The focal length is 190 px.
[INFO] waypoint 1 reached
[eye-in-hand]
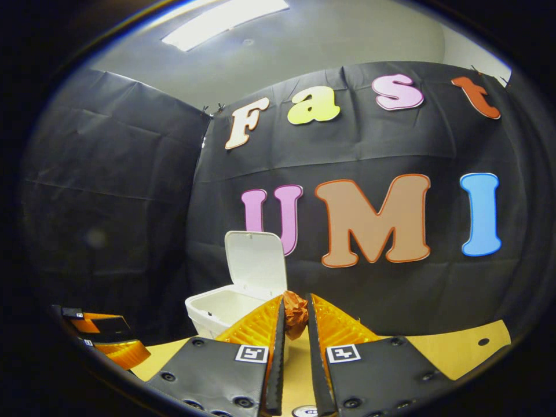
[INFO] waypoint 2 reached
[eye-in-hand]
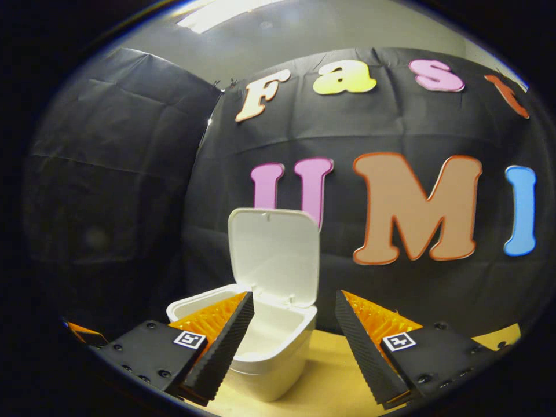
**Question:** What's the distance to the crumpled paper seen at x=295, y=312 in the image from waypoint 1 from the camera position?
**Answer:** 0.114 metres

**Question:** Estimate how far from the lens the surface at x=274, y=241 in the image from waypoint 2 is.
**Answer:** 0.308 metres

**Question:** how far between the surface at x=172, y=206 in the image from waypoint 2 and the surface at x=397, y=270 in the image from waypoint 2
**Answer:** 0.948 metres

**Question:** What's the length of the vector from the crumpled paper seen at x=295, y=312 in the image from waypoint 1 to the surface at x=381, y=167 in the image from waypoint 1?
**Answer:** 0.552 metres

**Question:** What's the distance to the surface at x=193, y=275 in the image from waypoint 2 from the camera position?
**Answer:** 0.813 metres

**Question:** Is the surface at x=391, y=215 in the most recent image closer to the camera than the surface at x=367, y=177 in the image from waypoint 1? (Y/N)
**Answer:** Y

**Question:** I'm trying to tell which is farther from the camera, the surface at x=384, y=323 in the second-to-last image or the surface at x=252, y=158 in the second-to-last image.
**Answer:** The surface at x=252, y=158 in the second-to-last image

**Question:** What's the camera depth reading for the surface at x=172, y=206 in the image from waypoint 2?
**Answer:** 0.832 metres

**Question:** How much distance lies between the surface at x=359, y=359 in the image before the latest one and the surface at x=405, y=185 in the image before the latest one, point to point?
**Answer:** 0.557 metres

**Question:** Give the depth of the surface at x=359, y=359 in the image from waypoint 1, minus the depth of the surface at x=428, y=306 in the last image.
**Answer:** -0.268 metres

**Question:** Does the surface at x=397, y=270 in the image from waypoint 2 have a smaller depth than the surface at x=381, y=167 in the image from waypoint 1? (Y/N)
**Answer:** Y

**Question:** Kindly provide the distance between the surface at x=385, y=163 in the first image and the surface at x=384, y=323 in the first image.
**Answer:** 0.597 metres

